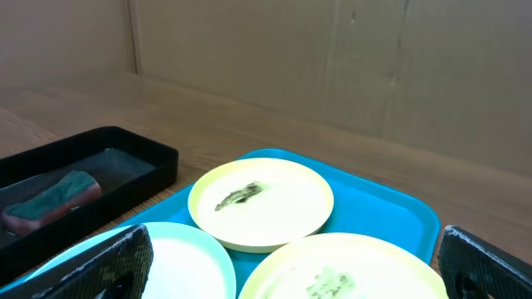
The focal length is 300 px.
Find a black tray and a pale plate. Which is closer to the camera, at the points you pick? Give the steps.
Black tray: at (128, 161), depth ≈ 48.1 cm
Pale plate: at (387, 274), depth ≈ 29.6 cm
Compare the depths: 29.6 < 48.1
Closer to the camera: pale plate
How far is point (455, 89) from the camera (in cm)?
53.5
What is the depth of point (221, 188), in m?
0.422
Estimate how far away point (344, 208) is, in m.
0.403
